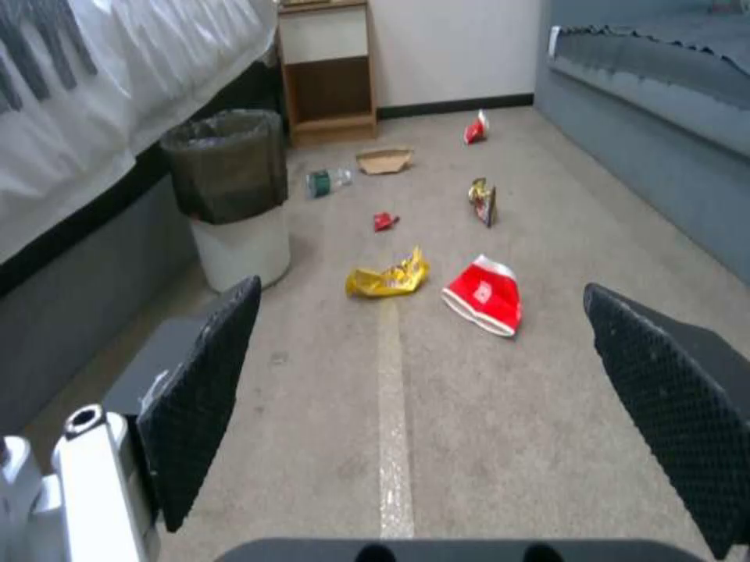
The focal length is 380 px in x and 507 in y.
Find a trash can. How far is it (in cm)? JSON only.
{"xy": [227, 162], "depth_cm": 71.4}
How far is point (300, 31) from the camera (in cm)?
152.4
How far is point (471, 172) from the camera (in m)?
1.300
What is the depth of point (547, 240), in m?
0.903
